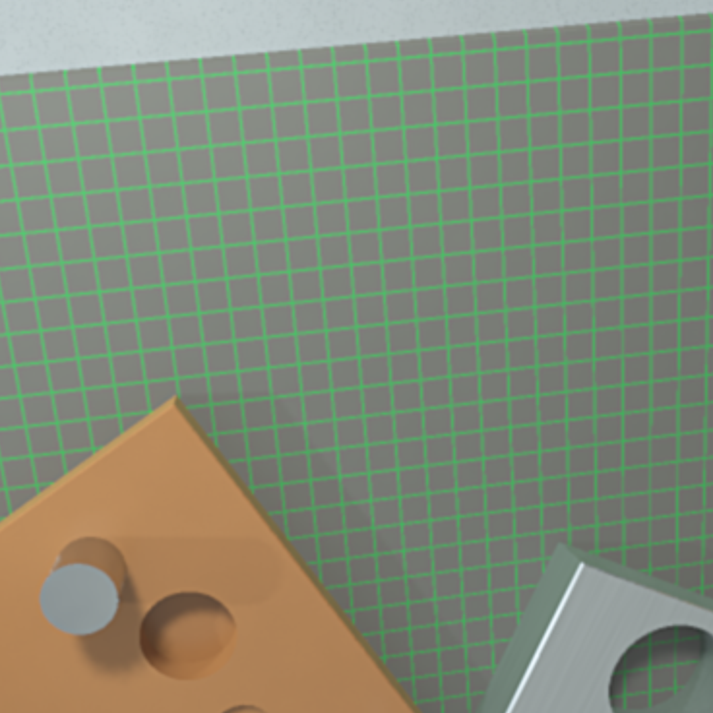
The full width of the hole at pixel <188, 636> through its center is 3.0 cm.
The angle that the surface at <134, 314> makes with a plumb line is 90 degrees.
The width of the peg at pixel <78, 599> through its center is 2.1 cm.
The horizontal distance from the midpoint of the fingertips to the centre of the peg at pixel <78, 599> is 8.0 cm.
